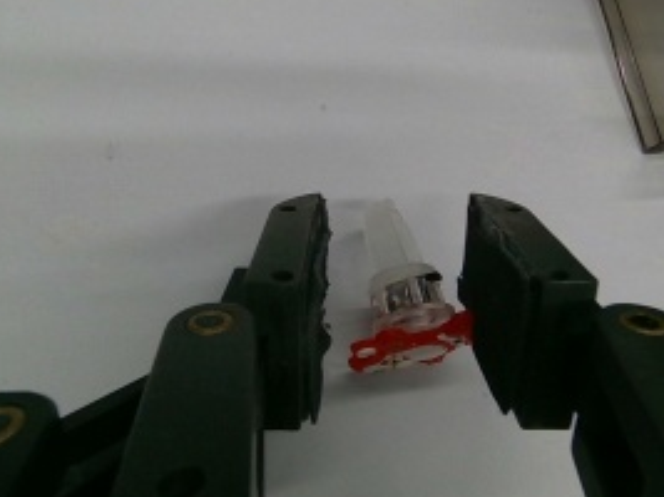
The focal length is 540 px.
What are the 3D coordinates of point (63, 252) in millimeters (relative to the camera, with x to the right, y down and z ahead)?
(-49, 1, 101)

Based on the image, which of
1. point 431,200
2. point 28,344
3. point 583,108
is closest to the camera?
point 28,344

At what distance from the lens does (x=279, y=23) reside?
0.13 meters

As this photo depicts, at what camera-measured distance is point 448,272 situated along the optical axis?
0.396ft

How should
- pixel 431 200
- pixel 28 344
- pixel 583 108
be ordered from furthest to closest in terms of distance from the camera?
pixel 583 108 > pixel 431 200 > pixel 28 344

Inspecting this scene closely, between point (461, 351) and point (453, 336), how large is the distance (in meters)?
0.02

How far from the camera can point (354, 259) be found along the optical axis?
4.54 inches

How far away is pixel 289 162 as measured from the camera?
0.12 metres

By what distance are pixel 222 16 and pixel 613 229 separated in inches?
4.35

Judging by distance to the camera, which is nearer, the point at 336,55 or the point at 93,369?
the point at 93,369

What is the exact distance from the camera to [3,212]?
100 mm

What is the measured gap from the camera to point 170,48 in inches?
4.61

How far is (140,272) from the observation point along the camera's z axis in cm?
10.3

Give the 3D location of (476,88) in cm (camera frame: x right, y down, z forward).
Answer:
(3.8, -4.2, 13.8)

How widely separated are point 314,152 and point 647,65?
104 millimetres

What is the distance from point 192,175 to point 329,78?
4.0cm

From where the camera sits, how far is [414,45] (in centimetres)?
13.6

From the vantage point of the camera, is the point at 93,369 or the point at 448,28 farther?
the point at 448,28

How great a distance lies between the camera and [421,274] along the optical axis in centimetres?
9.6

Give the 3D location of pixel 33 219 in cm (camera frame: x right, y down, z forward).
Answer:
(-5.4, -0.5, 10.1)

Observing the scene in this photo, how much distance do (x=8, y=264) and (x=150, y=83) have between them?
4.5 cm

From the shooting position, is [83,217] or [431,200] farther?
[431,200]

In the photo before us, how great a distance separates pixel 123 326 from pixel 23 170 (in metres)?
0.04
